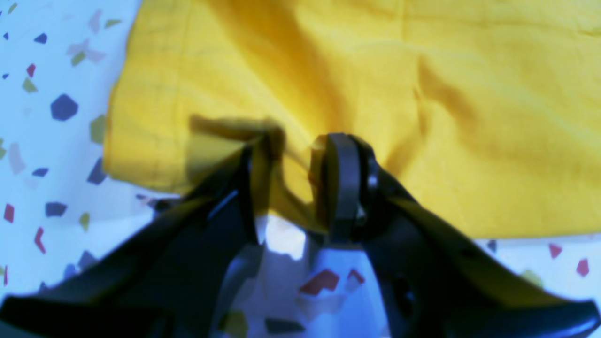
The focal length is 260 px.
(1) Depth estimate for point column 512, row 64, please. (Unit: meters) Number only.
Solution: 0.133
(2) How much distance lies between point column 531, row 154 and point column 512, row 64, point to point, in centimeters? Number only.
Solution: 4.9
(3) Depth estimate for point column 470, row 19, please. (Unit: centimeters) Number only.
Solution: 13.4
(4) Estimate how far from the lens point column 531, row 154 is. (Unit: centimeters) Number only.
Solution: 12.5
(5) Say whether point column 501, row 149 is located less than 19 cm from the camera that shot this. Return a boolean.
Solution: true
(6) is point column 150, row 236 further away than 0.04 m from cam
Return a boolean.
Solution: true
